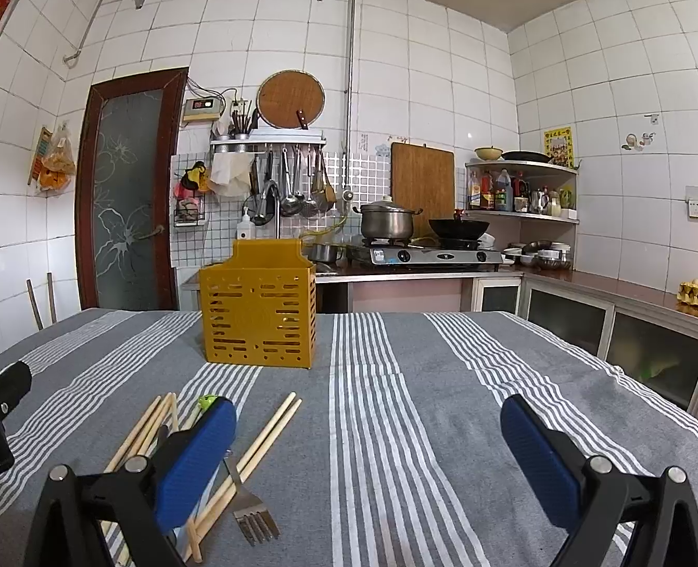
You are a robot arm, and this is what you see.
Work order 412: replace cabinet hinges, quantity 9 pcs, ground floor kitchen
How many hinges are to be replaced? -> 9 pcs
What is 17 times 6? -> 102
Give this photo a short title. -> Robot gripper in a tiled kitchen
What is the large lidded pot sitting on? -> The gas stove
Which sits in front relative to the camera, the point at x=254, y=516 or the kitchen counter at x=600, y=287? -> the point at x=254, y=516
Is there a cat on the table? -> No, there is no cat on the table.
